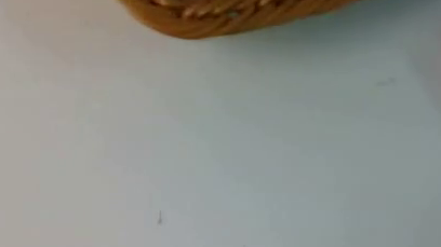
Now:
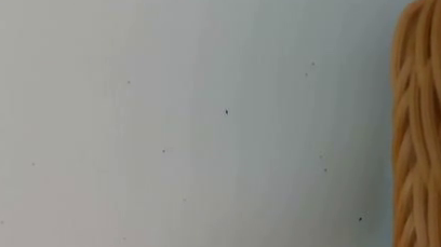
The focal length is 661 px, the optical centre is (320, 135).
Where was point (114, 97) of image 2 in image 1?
out of view
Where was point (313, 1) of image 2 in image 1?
out of view
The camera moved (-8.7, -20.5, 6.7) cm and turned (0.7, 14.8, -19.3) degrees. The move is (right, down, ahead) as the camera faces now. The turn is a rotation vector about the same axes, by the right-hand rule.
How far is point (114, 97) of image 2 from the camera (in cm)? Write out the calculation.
Match in image 1: out of view, so can't triangulate
Estimated depth ≈ 20.7 cm
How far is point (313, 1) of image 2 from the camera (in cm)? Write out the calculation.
Match in image 1: out of view, so can't triangulate
Estimated depth ≈ 26.6 cm
